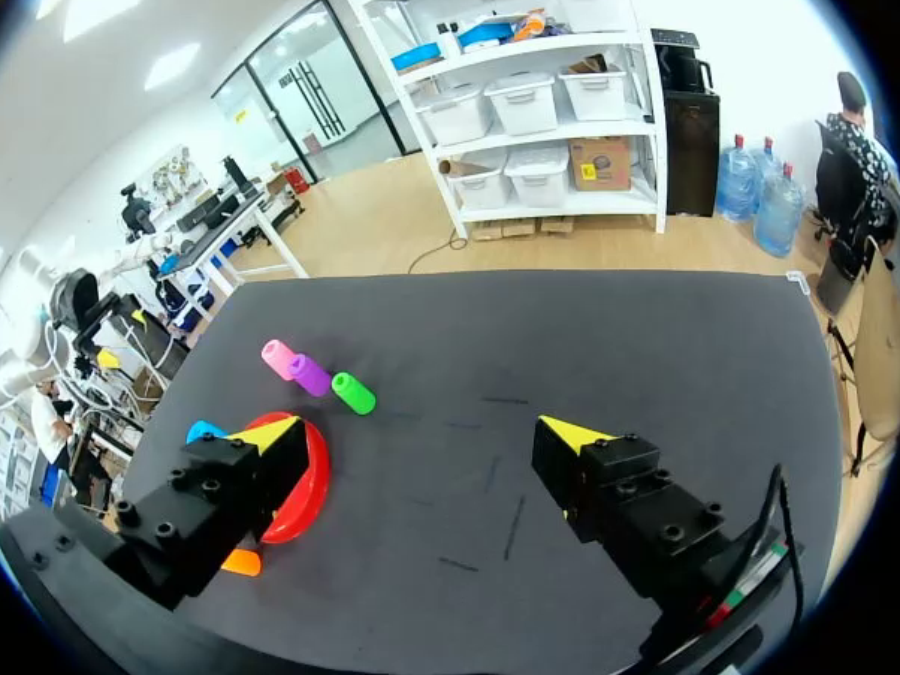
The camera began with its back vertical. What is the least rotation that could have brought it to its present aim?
48 degrees
